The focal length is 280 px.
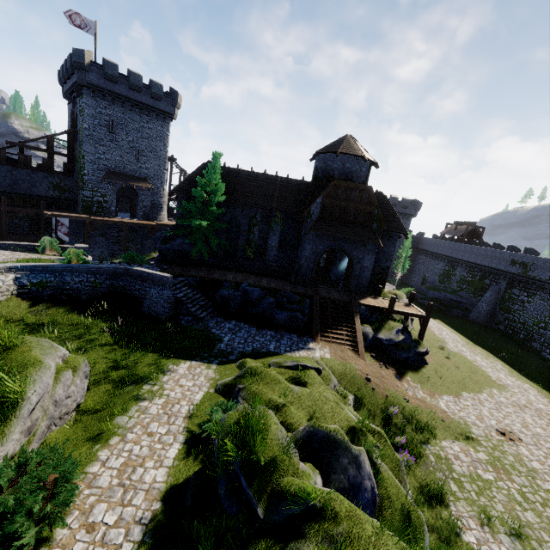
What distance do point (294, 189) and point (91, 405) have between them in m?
22.3

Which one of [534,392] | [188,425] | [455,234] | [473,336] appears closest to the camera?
[188,425]

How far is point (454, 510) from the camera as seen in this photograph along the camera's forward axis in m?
10.6

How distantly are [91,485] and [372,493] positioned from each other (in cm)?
770

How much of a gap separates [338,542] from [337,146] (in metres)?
26.6

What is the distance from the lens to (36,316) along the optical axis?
583 inches

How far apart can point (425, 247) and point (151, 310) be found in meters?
55.7

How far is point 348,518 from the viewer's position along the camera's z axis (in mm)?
5852

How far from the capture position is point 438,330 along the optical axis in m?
31.4

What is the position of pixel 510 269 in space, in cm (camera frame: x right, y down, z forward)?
(3053, -73, 3572)

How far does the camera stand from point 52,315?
15320 mm

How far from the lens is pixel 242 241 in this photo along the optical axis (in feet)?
86.4

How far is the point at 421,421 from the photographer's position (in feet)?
49.7

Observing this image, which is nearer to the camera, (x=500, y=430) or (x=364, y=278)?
(x=500, y=430)

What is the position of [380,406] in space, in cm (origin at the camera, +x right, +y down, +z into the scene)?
(572, 716, 1493)

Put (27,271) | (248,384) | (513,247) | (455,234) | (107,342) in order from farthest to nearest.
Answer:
(455,234), (513,247), (27,271), (107,342), (248,384)

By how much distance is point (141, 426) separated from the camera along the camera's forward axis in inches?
351

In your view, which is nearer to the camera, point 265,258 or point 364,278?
point 364,278

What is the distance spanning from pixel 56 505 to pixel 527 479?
18170 mm

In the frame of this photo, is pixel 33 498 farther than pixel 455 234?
No

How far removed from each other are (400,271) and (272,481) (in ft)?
168

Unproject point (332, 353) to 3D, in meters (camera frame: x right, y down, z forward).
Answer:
(3.57, 4.91, 17.16)

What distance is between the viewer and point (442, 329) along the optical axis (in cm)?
3203
